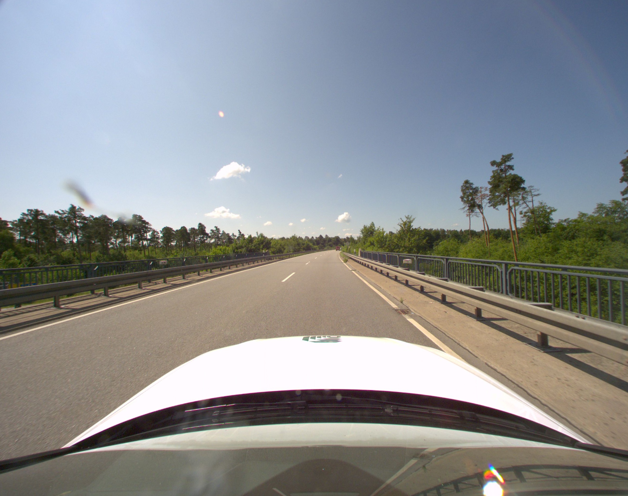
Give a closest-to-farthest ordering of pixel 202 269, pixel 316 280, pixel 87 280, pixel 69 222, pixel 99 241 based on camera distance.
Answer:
pixel 87 280, pixel 316 280, pixel 202 269, pixel 69 222, pixel 99 241

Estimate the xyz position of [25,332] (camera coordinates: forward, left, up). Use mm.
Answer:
(4357, 5442, -1576)

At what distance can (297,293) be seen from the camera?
26.1 ft

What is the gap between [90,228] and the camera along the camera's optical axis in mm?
65865

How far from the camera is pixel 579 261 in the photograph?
28884 mm

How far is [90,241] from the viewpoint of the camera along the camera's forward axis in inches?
2650

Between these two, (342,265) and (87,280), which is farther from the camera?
(342,265)

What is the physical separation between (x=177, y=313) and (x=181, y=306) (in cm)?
84

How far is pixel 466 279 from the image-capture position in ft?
21.1

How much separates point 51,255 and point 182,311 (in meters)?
89.7

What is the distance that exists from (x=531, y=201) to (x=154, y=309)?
79.1 m

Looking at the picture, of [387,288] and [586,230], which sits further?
[586,230]

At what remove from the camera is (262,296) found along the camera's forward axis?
7.55 meters

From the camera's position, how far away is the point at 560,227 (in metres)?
59.9

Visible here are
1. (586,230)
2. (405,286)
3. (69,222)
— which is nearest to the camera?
(405,286)

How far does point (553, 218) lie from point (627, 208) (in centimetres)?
1375

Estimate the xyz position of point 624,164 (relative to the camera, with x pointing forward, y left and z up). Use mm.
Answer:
(37261, -48499, 12839)

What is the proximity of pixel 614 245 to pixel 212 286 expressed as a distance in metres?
60.4

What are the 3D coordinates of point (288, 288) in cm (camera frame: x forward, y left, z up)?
(897, 115, -157)

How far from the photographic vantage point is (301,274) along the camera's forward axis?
13.7m

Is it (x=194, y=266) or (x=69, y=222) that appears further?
(x=69, y=222)

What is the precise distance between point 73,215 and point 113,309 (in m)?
85.6

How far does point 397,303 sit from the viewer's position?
640cm
